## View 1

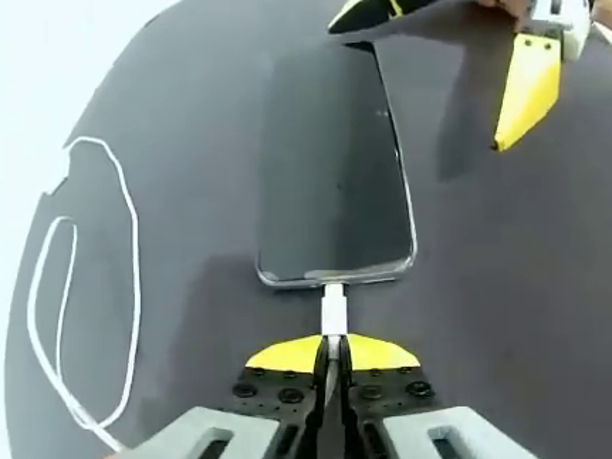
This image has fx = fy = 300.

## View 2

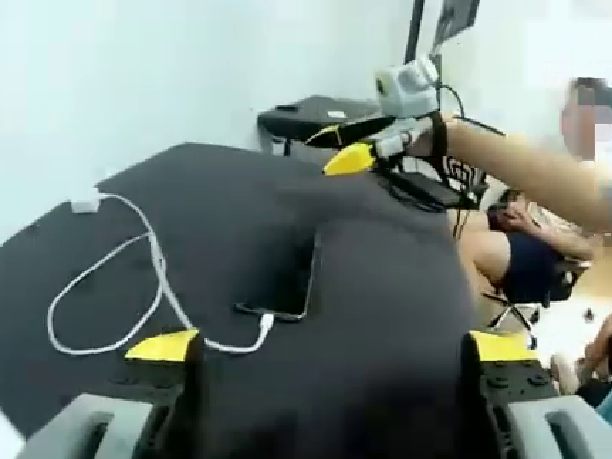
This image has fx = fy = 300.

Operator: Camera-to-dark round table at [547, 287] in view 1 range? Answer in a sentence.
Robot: The estimated depth of the dark round table at [547, 287] in view 1 from the camera is 10.1 cm.
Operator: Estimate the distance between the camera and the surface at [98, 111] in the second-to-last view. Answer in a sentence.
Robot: The z-distance from the camera to the surface at [98, 111] in the second-to-last view is 33.3 cm.
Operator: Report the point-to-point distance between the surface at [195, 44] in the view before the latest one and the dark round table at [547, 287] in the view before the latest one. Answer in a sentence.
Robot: The 3D distance between the surface at [195, 44] in the view before the latest one and the dark round table at [547, 287] in the view before the latest one comes to 40.3 cm.
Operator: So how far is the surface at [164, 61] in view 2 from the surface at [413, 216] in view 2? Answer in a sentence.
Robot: From the surface at [164, 61] in view 2 to the surface at [413, 216] in view 2 it is 67.5 cm.
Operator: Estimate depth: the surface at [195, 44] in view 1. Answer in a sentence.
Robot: The surface at [195, 44] in view 1 is at a depth of 29.8 cm.
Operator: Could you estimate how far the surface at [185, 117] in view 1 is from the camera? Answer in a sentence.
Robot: The camera is separated from the surface at [185, 117] in view 1 by 23.3 cm.
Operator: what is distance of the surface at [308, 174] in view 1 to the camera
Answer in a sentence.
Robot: The surface at [308, 174] in view 1 appears at a camera distance of 16.5 cm.
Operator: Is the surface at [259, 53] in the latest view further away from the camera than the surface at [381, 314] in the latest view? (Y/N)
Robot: Y
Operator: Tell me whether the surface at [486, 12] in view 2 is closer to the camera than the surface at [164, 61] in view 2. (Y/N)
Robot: N
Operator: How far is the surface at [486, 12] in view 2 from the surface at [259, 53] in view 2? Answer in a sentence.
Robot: The 3D distance between the surface at [486, 12] in view 2 and the surface at [259, 53] in view 2 comes to 193.3 cm.
